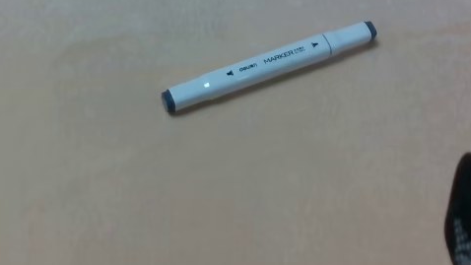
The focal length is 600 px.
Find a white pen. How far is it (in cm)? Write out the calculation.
Position in the image: (231, 79)
Edges: (164, 102), (374, 29)
Apparent span = √((374 - 164)² + (102 - 29)²) = 222 px
Physical span ≈ 14.9 cm
Depth = focal length · physical span / apparent span = 600 · 14.9 / 222 = 40.3 cm
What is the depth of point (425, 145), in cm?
36.6
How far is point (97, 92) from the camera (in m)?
0.375
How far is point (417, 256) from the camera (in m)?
0.332
